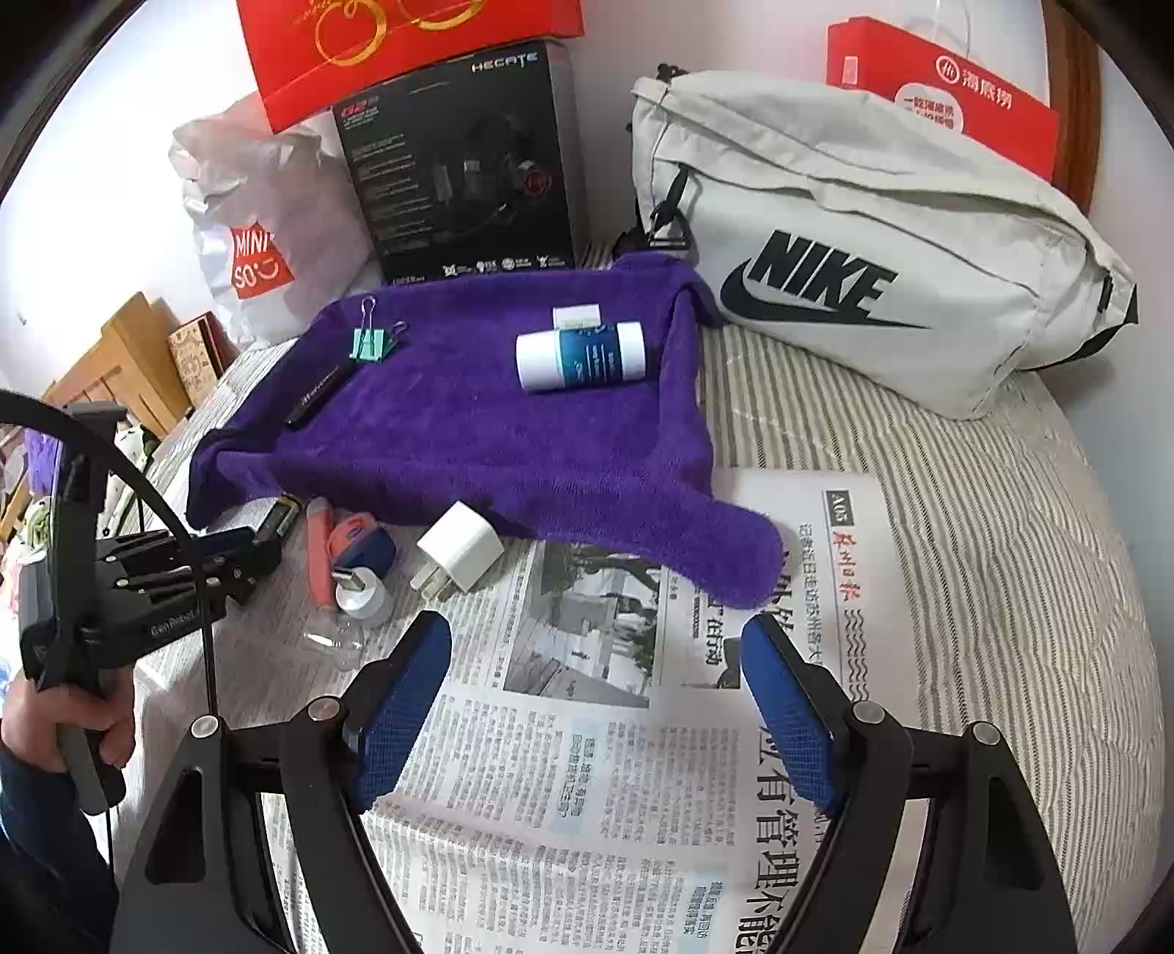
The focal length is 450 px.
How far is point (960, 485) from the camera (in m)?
0.21
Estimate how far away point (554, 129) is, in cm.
27.8
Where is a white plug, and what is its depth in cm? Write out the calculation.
Location: (462, 544)
Edges: (425, 533), (478, 579)
Span in pixels = sqrt((478 - 425)^2 + (579 - 533)^2) = 70 px
Actual span: about 3.2 cm
Distance = focal length * actual span / span in pixels = 450 * 3.2 / 70 = 20.6 cm
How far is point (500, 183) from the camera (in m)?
0.32
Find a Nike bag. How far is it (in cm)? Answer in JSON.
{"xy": [845, 227], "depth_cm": 20.5}
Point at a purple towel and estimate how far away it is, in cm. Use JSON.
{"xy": [425, 428], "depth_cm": 27.0}
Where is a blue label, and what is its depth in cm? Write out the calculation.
Location: (588, 352)
Edges: (561, 360), (619, 353)
Span in pixels = sqrt((619 - 561)^2 + (360 - 353)^2) = 58 px
Actual span: about 3.4 cm
Distance = focal length * actual span / span in pixels = 450 * 3.4 / 58 = 26.4 cm
